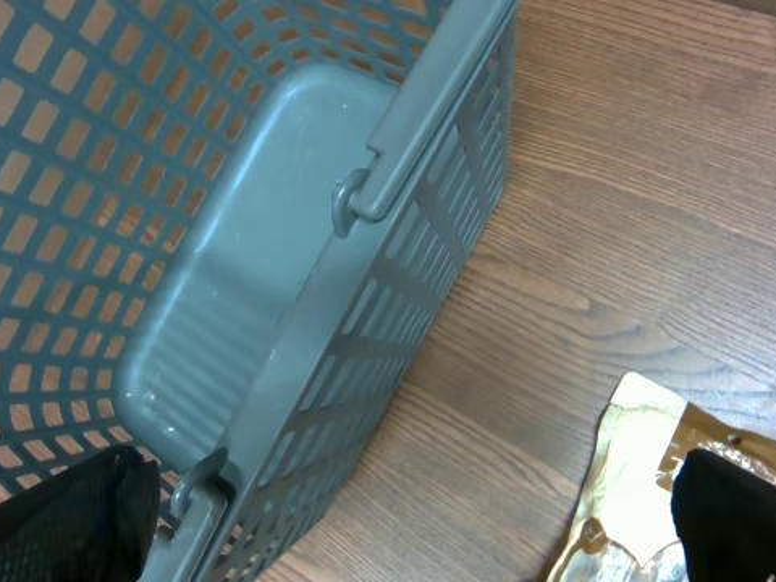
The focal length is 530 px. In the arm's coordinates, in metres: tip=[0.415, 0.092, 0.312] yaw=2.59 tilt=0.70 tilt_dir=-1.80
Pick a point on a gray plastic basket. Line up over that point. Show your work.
Gray plastic basket: pixel (196, 175)
Going straight down, the gripper lands at: (508, 419)
Gap right in the picture ≈ -0.247 m
Gap up in the picture ≈ 0.197 m
Picture right, in the arm's axes = (cos(yaw), sin(yaw)) = (cos(2.59), sin(2.59)) = (-0.852, 0.524)
Picture up, in the arm's axes = (-sin(yaw), cos(yaw)) = (-0.524, -0.852)
Move = gap right · picture right + gap up · picture up = -0.247 · (-0.852, 0.524) + 0.197 · (-0.524, -0.852) = (0.107, -0.297) m
New position = tip + move = (0.415, 0.092) + (0.107, -0.297) = (0.522, -0.205) m
Length of the move = √(0.107² + (-0.297)²) = 0.316 m
Lined up to begin with (within 0.02 m)? 0.316 ≥ 0.02, so no
